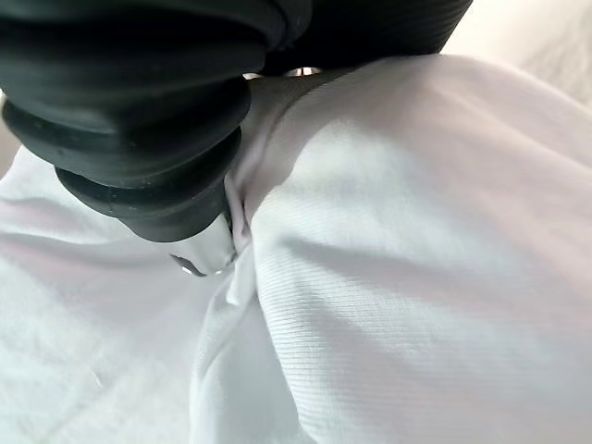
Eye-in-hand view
The additional distance from the camera to pixel x=496, y=400, beyond pixel x=190, y=68, is 1.4 inches.
From the lens, pixel x=564, y=323 is about 3.3 inches away.
In camera coordinates, pixel x=117, y=168 has a depth of 2.5 inches.
The picture puts pixel x=520, y=386 at a depth of 3.3 inches.
